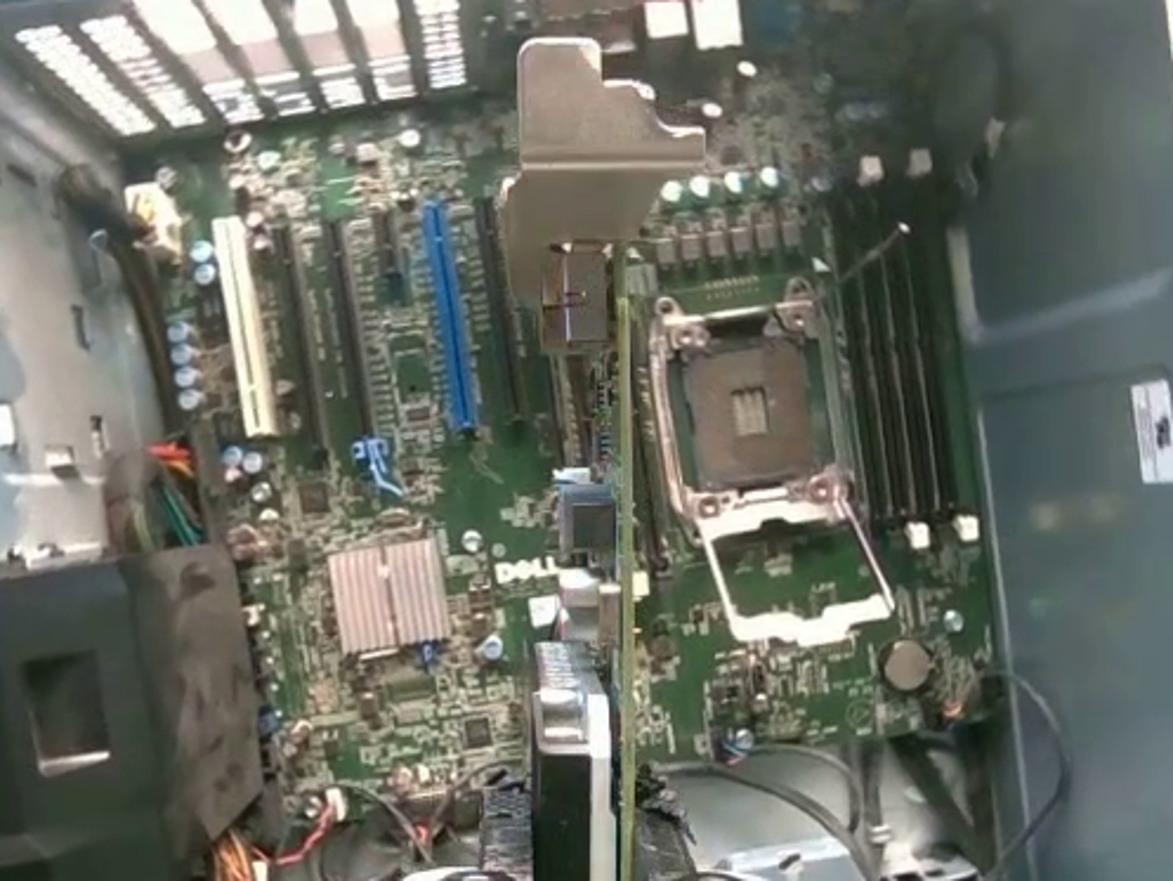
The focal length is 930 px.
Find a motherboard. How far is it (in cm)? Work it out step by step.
Location: (411, 520)
Endpoints: (215, 449), (959, 353)
Apparent span = sqrt((959 - 215)**2 + (449 - 353)**2) = 750 px
Real span ~ 30.9 cm
Depth = focal length * real span / apparent span = 930 * 30.9 / 750 = 38.3 cm
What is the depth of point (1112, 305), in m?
0.29
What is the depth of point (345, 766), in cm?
38.8
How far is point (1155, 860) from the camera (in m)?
0.30
